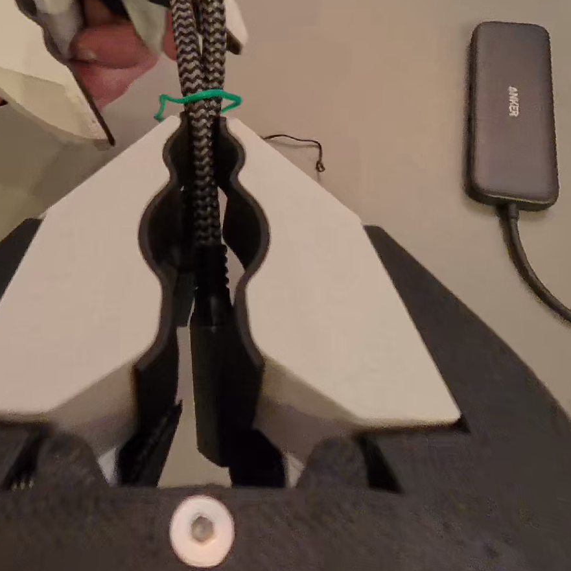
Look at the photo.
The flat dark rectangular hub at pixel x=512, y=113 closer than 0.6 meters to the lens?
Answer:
Yes
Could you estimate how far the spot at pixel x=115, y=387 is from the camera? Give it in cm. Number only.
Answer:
6.9
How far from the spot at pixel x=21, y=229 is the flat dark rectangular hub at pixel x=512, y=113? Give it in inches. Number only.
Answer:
10.8
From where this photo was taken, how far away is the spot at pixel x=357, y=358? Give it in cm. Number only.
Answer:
7.7
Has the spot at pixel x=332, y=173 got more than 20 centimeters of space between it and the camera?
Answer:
Yes
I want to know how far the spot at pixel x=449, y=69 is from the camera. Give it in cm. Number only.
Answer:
31.0
